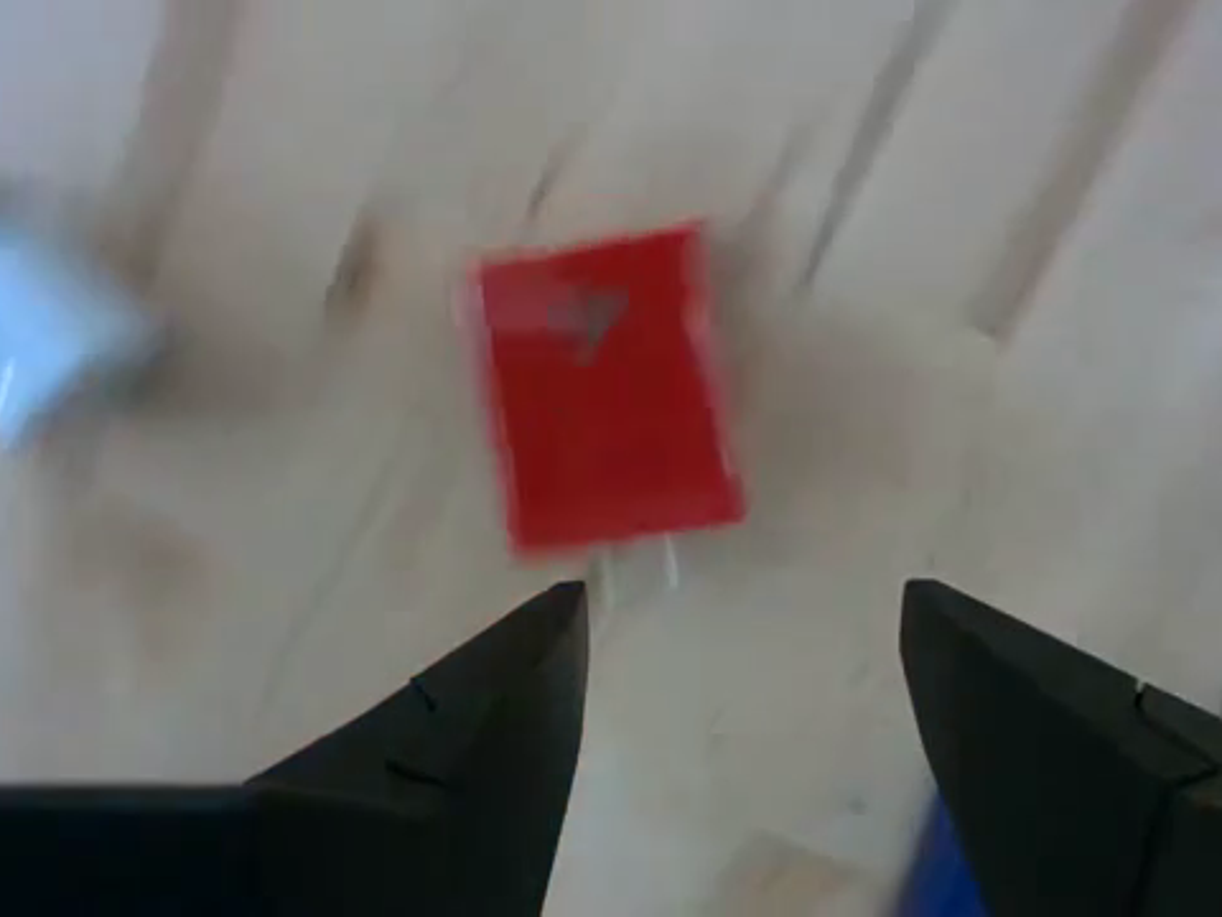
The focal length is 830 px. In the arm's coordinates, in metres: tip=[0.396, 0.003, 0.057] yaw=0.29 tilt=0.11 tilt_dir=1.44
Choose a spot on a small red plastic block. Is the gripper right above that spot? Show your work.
Small red plastic block: pixel (594, 322)
Spot straight below the gripper: (727, 528)
Gap right in the image ≈ -0.022 m
Gap up in the image ≈ 0.035 m
Image right, in the arm's axes = (cos(yaw), sin(yaw)) = (cos(0.29), sin(0.29)) = (0.958, 0.286)
Image up, in the arm's axes = (-sin(yaw), cos(yaw)) = (-0.286, 0.958)
Move = gap right × image right + gap up × image up = -0.022 × (0.958, 0.286) + 0.035 × (-0.286, 0.958) = (-0.031, 0.027) m
New position = tip + move = (0.396, 0.003) + (-0.031, 0.027) = (0.365, 0.030) m
Distance to move = √((-0.031)² + 0.027²) = 0.041 m
Lined up (within 0.02 m)? 0.041 ≥ 0.02, so no
